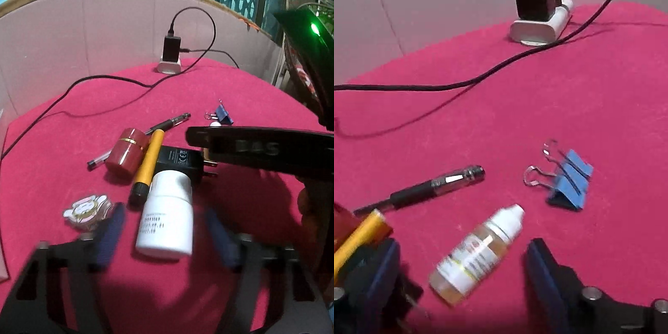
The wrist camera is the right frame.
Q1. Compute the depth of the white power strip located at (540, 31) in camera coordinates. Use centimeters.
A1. 25.7

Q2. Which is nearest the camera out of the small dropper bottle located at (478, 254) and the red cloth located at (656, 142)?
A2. small dropper bottle

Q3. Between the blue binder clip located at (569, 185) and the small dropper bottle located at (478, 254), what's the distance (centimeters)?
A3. 6.4

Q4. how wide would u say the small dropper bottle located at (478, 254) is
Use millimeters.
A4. 22

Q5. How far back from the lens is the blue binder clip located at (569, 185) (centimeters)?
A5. 13.8

